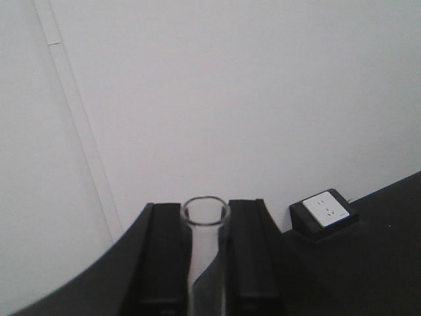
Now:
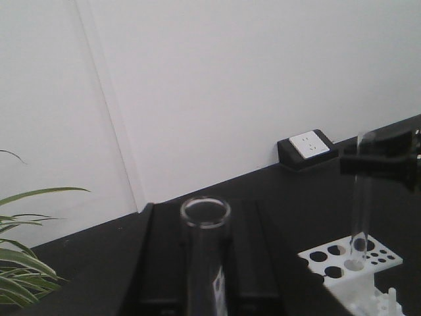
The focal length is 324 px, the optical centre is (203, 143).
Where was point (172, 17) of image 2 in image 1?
[167, 78]
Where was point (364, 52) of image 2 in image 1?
[376, 103]
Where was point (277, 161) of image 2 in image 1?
[290, 228]
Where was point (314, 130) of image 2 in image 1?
[329, 190]
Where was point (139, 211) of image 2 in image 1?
hidden
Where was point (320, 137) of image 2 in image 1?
[337, 199]
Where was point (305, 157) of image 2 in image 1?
[323, 225]
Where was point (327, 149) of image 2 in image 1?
[347, 213]
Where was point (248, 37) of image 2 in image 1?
[252, 95]
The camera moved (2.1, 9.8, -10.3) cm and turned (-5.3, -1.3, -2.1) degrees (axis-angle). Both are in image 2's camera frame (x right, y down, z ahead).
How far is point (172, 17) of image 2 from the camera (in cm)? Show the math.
Same point in image 1: (167, 78)
Lens distortion: small
Corrected for the turn = (167, 78) rotated by (5.3, 1.3, 2.1) degrees = (177, 45)
Shift in y = 45 - 17 = 28 px
Pixels from centre = 45 - 143 = -98 px
Depth = (focal length * move down - pixels from centre * move ahead) / shift = (324 * 9.8 - (-98) * (-10.3)) / 28 = (3175.2 - 1009.4) / 28 = 2165.8 / 28 = 77.4 cm
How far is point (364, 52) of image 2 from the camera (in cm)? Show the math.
Same point in image 1: (376, 103)
Lens distortion: small
Corrected for the turn = (376, 103) rotated by (5.3, 1.3, 2.1) degrees = (390, 78)
Shift in x = 390 - 364 = 26 px
Pixels from centre = 390 - 203 = 187 px
Depth = (focal length * move right - pixels from centre * move ahead) / shift = (324 * 2.1 - 187 * (-10.3)) / 26 = (680.4 - (-1926.1)) / 26 = 2606.5 / 26 = 100.2 cm
